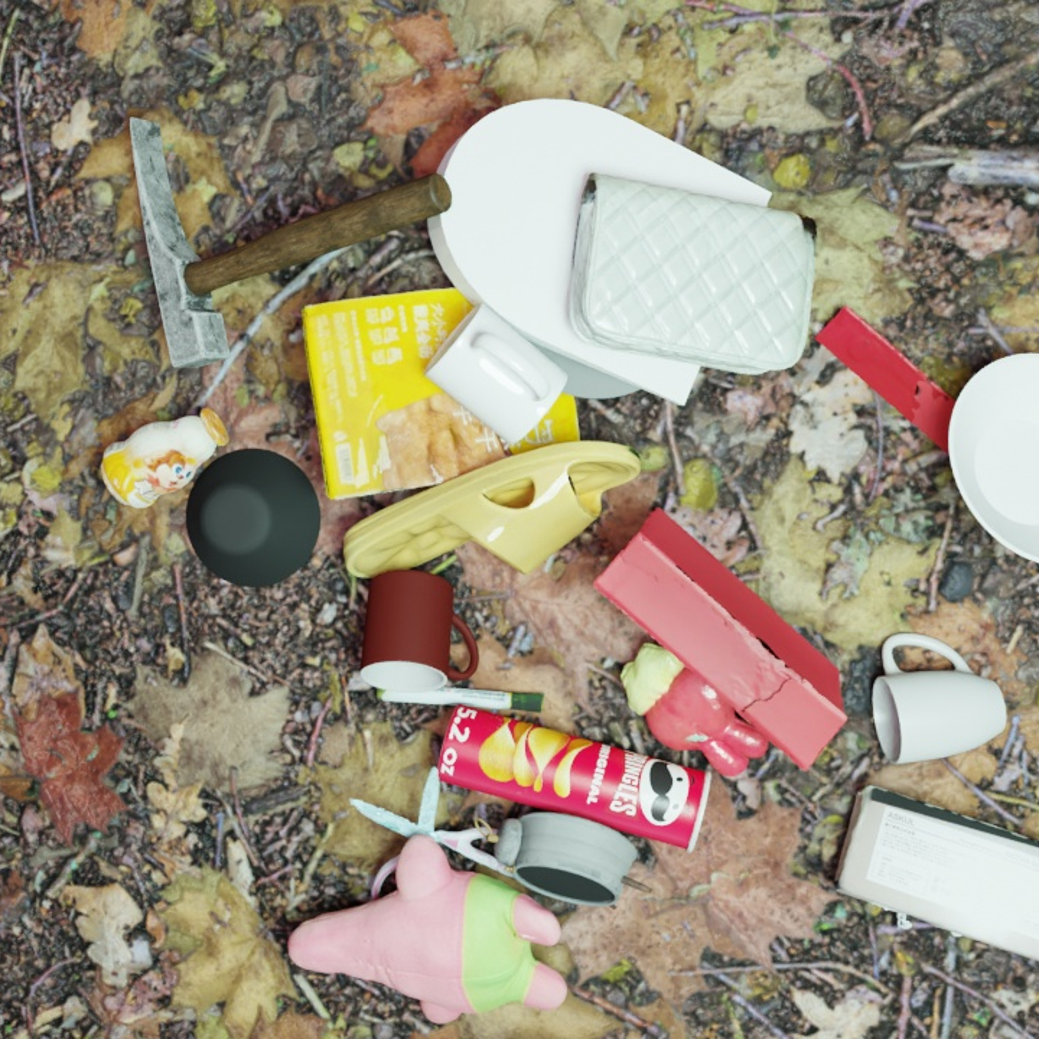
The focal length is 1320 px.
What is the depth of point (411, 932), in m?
1.071
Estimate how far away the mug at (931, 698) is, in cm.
108.3
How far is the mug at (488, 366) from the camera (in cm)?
104.7
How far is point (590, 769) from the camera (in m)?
1.082
